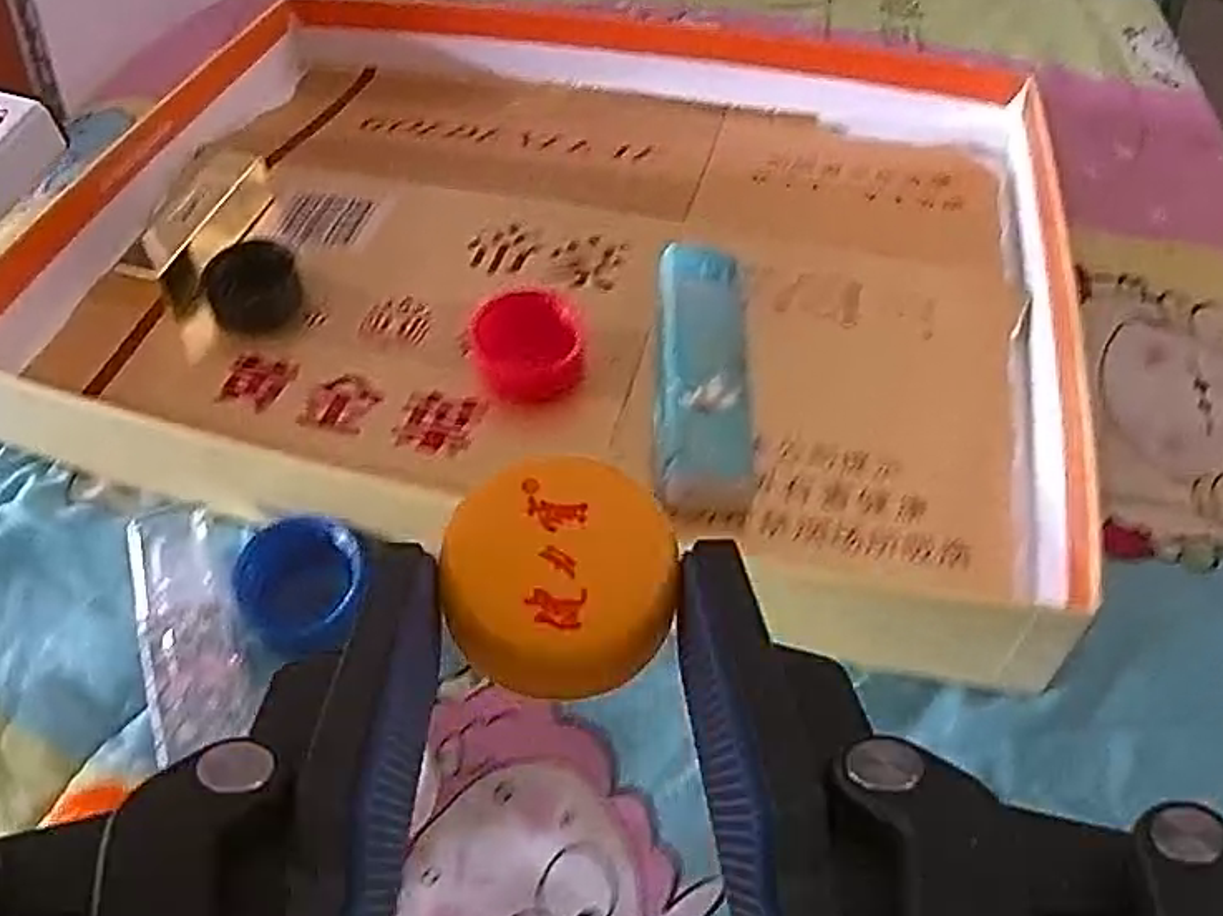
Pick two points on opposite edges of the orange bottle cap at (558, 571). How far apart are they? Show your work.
Physical size ≈ 3.0 cm
Edges: (558, 458), (558, 697)
Apparent size = 697 - 458 = 239 px
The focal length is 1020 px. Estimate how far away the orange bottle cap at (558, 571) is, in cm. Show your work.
Depth = focal length × physical size / apparent size = 1020 × 3.0 / 239 = 12.8 cm
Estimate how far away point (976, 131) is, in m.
0.349
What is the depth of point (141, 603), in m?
0.202
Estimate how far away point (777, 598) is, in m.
0.193
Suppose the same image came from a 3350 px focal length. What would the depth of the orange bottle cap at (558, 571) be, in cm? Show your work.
Depth = focal length × physical size / apparent size = 3350 × 3.0 / 239 = 42.1 cm
